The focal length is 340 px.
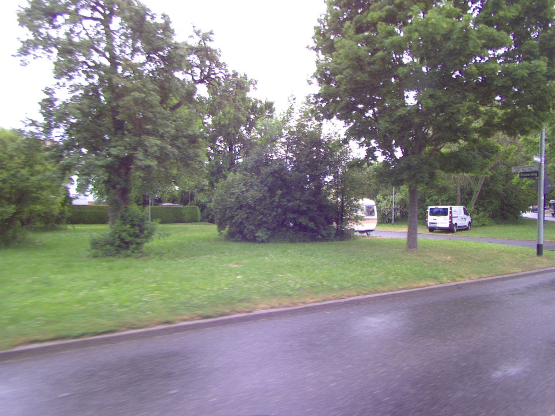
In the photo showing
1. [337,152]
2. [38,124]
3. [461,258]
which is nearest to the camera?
[461,258]

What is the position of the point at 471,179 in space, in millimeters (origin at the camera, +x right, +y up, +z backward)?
(18221, 2571, -32810)

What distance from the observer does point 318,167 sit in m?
14.9

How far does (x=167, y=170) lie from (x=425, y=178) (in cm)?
826

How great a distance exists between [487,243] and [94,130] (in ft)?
48.6

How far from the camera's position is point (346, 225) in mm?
17260

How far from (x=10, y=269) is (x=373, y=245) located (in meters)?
10.2

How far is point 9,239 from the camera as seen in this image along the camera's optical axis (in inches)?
541

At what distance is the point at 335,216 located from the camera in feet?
56.4

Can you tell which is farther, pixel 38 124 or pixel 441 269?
pixel 38 124

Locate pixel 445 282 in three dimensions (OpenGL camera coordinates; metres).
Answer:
(3.54, -1.50, -7.32)

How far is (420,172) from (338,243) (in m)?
3.79

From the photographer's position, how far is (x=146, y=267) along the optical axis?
6.87 meters

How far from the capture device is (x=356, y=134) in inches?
431

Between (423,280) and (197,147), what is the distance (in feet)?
27.4

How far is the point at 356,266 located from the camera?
7246mm

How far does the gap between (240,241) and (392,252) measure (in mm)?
5568

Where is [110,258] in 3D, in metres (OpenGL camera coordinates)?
(-4.47, -1.31, -8.98)

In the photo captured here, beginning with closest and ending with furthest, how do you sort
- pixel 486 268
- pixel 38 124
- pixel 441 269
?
pixel 441 269, pixel 486 268, pixel 38 124

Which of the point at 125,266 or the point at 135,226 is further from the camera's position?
the point at 135,226

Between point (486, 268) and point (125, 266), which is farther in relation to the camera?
point (486, 268)

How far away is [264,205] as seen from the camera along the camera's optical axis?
1522cm

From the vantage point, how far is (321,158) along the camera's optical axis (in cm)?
1570
